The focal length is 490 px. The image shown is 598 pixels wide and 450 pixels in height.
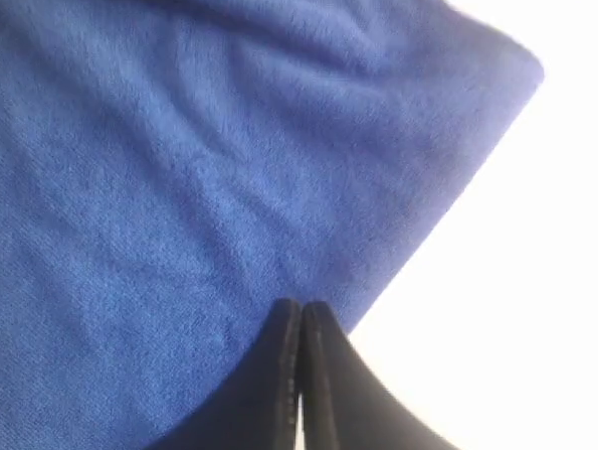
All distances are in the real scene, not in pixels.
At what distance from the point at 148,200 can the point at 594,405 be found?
0.759ft

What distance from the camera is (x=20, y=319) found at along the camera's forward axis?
0.18 metres

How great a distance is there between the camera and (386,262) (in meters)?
0.21

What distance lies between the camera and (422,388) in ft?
0.74

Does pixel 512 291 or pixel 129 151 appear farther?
pixel 512 291

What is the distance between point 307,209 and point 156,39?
0.09 m

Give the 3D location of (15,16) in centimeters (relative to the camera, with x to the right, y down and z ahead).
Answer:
(-10.0, -7.3, 17.4)

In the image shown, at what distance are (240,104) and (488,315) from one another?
0.15m

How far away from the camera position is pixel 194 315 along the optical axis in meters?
0.20

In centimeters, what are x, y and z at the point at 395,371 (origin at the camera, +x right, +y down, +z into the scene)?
(4.3, 6.5, 22.2)

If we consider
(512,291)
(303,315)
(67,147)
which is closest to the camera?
(303,315)

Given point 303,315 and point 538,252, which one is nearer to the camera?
point 303,315

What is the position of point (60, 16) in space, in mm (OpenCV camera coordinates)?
(-86, -75, 177)

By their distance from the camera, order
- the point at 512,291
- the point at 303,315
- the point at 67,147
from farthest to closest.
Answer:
1. the point at 512,291
2. the point at 67,147
3. the point at 303,315

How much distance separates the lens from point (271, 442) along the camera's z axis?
0.07 meters

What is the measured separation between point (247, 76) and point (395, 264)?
0.10 m

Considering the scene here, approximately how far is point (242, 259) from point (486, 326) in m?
0.12

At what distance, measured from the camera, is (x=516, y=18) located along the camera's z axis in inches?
8.84

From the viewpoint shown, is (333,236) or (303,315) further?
(333,236)

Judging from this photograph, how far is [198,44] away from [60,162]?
6.7cm

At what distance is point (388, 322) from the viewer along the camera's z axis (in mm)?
220

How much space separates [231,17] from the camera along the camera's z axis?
0.616ft

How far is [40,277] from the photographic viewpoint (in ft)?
0.60
